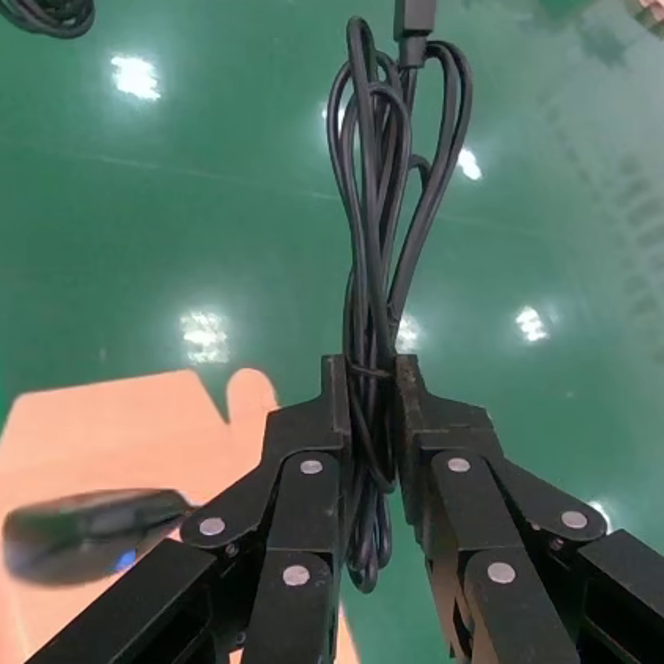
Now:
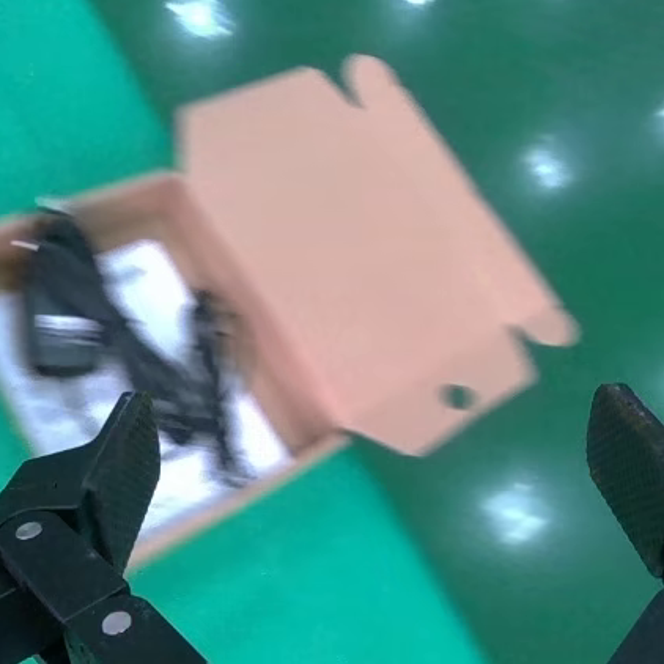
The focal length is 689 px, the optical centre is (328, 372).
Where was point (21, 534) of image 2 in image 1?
on the gripper
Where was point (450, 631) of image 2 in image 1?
out of view
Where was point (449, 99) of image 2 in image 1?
hidden
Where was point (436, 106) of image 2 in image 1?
hidden
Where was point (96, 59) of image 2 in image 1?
out of view
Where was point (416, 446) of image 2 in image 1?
out of view
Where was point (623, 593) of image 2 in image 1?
out of view
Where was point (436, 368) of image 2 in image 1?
out of view
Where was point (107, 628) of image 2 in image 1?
on the gripper
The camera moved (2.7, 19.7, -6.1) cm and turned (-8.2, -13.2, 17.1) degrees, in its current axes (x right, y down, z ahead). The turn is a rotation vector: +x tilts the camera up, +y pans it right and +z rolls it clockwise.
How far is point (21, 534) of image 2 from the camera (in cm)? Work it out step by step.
Match in image 1: it moves with the camera, so can't triangulate
Depth ≈ 9.9 cm
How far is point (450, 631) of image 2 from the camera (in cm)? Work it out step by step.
Match in image 1: out of view, so can't triangulate
Depth ≈ 51.9 cm
